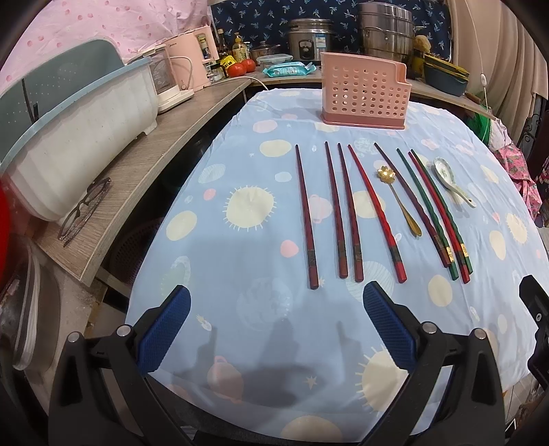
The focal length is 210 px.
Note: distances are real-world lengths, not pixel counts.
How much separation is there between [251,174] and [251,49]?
1111 millimetres

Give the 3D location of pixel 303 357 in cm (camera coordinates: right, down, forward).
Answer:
(2.3, 11.1, 14.7)

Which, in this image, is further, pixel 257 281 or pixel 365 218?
pixel 365 218

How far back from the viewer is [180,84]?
22.52 inches

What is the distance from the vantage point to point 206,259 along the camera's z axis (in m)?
0.221

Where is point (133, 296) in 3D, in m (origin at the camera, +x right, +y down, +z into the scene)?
(-0.169, 0.089, 0.200)

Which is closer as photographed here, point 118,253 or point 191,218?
point 191,218

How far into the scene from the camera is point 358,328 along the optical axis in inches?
6.15

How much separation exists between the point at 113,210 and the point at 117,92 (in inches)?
9.60

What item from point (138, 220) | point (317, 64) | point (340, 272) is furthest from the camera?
point (317, 64)

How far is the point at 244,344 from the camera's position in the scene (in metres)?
0.159

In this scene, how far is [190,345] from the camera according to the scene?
0.524ft

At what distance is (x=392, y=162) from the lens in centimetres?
29.1

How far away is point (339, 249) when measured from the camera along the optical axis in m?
0.207

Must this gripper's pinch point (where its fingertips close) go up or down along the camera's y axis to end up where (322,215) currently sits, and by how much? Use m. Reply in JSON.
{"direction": "up", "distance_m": 0.043}

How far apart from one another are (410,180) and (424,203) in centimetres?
4.6

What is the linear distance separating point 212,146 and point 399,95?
39.2cm

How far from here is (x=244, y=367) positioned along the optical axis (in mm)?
146

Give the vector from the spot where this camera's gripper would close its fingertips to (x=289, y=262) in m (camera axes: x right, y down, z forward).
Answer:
(0.014, 0.005, 0.076)

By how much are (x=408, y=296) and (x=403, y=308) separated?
116 millimetres

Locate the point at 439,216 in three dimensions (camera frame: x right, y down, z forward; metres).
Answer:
(0.217, -0.008, 0.216)

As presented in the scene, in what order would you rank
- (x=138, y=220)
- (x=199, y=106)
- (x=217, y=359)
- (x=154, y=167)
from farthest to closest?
(x=138, y=220)
(x=199, y=106)
(x=154, y=167)
(x=217, y=359)

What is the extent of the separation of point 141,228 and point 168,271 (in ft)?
1.370

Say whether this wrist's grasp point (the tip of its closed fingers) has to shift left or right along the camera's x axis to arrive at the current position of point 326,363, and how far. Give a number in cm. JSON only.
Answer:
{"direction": "right", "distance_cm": 4.2}

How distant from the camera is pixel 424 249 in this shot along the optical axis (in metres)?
0.192

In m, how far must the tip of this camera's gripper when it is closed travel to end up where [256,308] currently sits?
0.068
